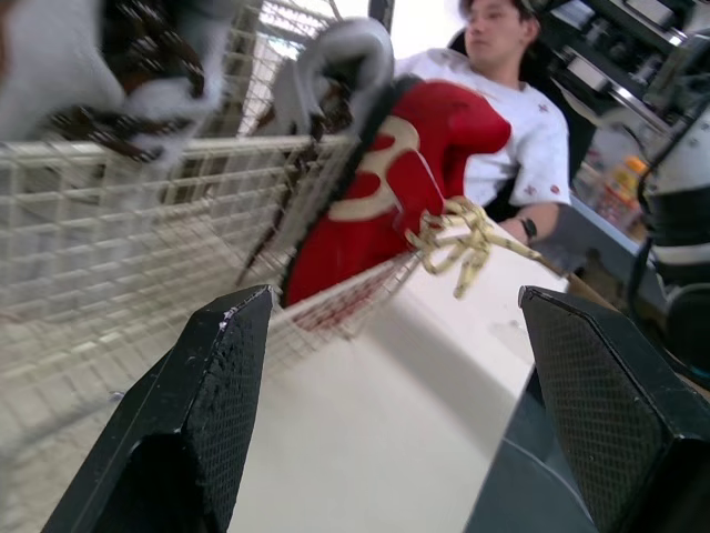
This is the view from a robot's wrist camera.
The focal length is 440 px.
[request] distance from camera to the cream curl at 382,168? A rough figure will do.
[reply] about 233mm
[request] Who's closer to the camera, the red shoe at 444,138 or the spot at pixel 39,97?
[reply] the spot at pixel 39,97
[request] How far does the camera sit from the spot at pixel 503,17? A rough figure will do.
[reply] about 1022mm
